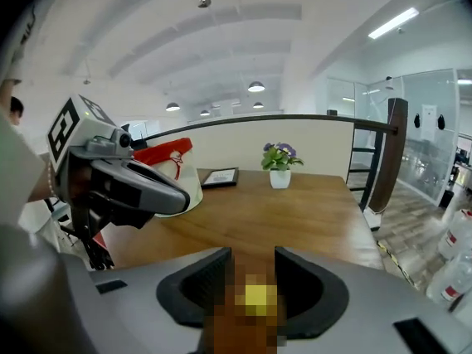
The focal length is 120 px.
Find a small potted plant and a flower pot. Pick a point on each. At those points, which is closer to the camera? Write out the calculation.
Small potted plant: at (279, 157), depth ~ 34.6 cm
Flower pot: at (280, 179), depth ~ 39.6 cm
Compare the depths: 34.6 < 39.6
Answer: small potted plant
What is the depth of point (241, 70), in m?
3.715
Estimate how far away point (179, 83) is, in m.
3.713
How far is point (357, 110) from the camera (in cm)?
261.3
